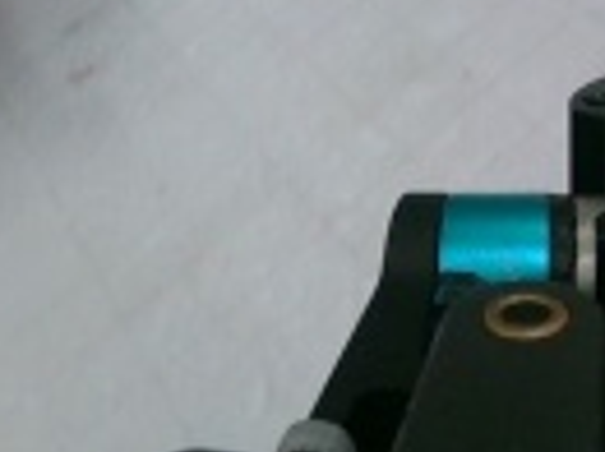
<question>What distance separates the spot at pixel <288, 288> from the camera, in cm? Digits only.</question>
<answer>22.5</answer>
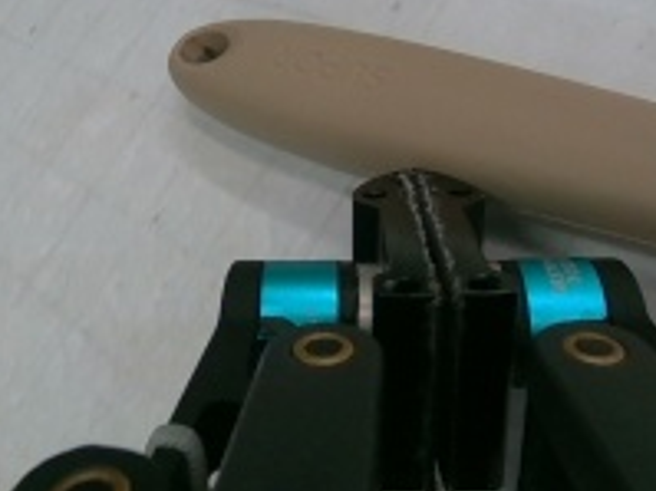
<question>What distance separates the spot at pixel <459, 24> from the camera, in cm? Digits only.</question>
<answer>12.7</answer>
